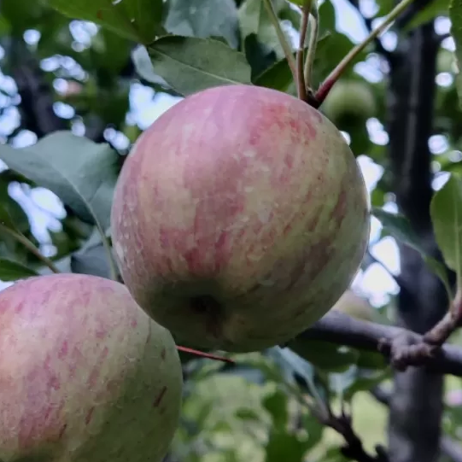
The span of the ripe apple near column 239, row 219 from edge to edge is 6.5cm.
